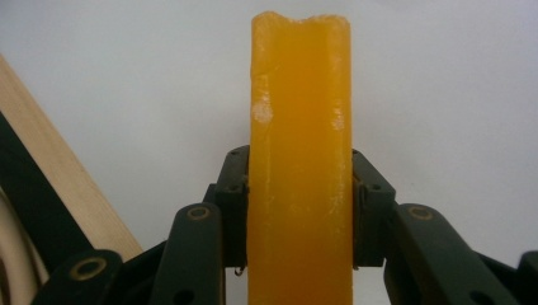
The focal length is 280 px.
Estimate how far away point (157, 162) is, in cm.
18.9
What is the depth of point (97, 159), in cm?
19.0
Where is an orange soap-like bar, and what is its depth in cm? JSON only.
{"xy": [300, 235], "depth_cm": 7.9}
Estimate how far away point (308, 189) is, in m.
0.08
